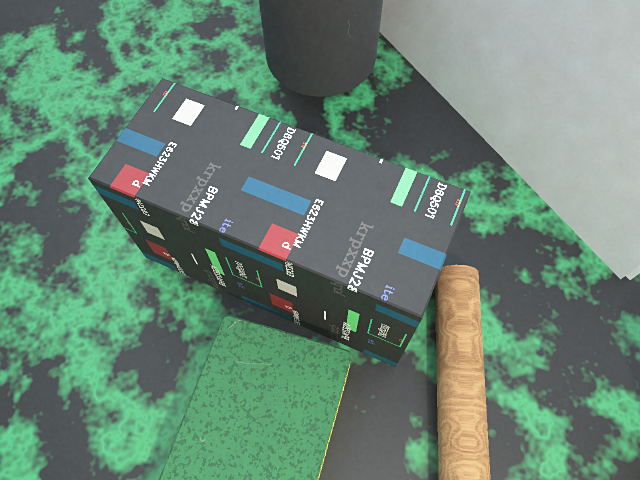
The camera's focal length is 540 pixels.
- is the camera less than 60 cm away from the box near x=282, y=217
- Yes.
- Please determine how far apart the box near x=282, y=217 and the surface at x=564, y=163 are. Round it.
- 18 cm.
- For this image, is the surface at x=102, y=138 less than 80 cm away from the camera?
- Yes.
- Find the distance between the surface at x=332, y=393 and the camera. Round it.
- 26 cm.
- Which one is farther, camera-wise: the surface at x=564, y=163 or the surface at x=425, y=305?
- The surface at x=564, y=163.
